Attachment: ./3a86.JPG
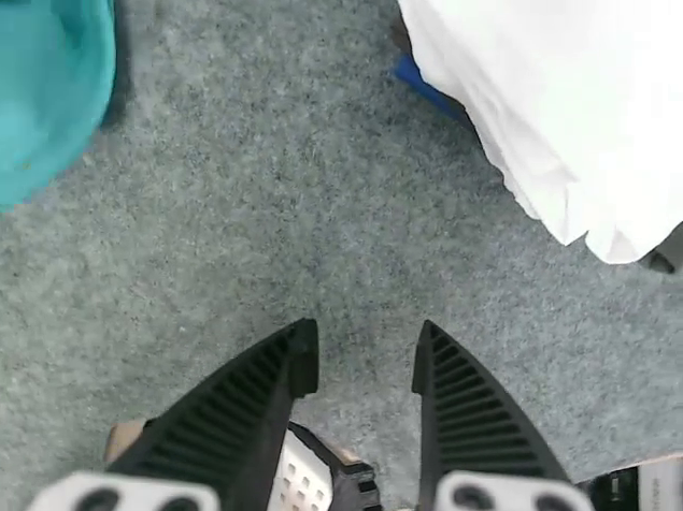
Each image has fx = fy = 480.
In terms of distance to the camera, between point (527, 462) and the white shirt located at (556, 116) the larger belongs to the white shirt located at (556, 116).
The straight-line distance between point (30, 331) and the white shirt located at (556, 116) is 246 mm.
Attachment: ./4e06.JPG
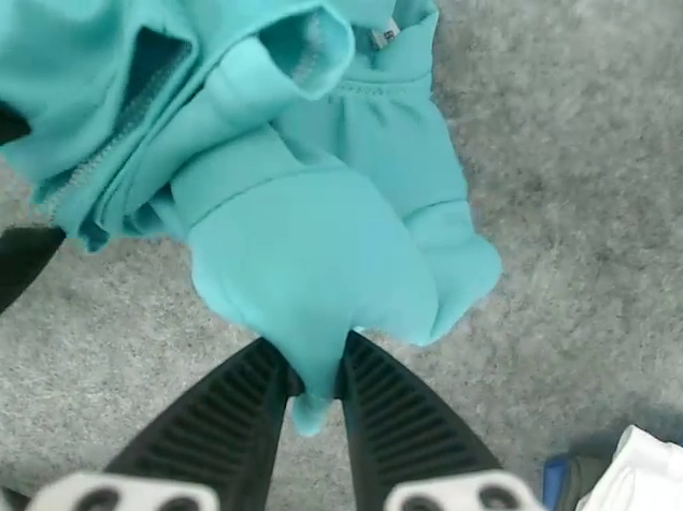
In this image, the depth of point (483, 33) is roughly 185 mm.
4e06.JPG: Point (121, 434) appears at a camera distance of 252 mm.
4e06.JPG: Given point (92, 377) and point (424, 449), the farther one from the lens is point (92, 377).
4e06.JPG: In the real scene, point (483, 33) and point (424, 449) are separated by 160 mm, point to point.
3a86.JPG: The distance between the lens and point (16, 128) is 207 mm.
